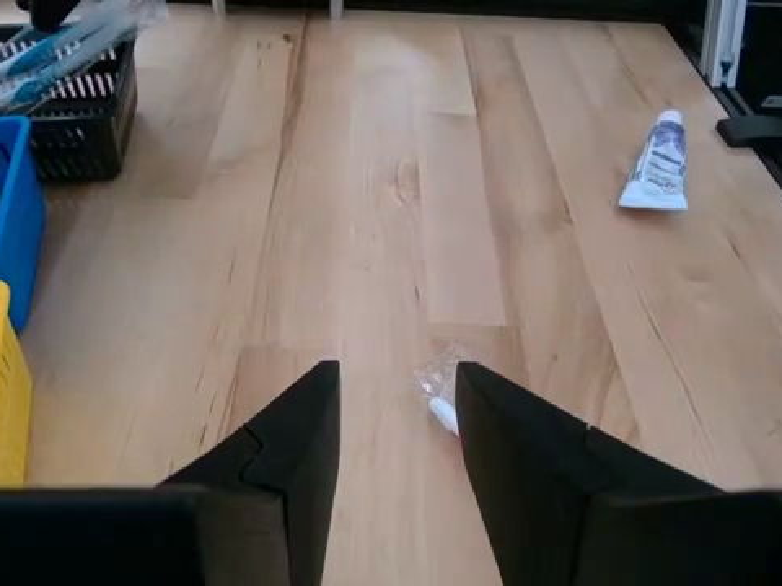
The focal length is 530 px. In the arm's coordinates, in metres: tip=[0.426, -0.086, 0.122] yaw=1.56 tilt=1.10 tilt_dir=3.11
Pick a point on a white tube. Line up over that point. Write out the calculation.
White tube: at (658, 160)
Going straight down, the gripper lands at: (366, 568)
Error right in the picture ≈ 0.190 m
Error up in the picture ≈ 0.235 m
Picture right, in the arm's axes = (cos(yaw), sin(yaw)) = (cos(1.56), sin(1.56)) = (0.011, 1.000)
Picture up, in the arm's axes = (-sin(yaw), cos(yaw)) = (-1.000, 0.011)
Move = error right × picture right + error up × picture up = 0.190 × (0.011, 1.000) + 0.235 × (-1.000, 0.011) = (-0.233, 0.193) m
New position = tip + move = (0.426, -0.086) + (-0.233, 0.193) = (0.193, 0.107) m
Distance to move = √((-0.233)² + 0.193²) = 0.303 m
Lined up already (within 0.02 m)? 0.303 ≥ 0.02, so no
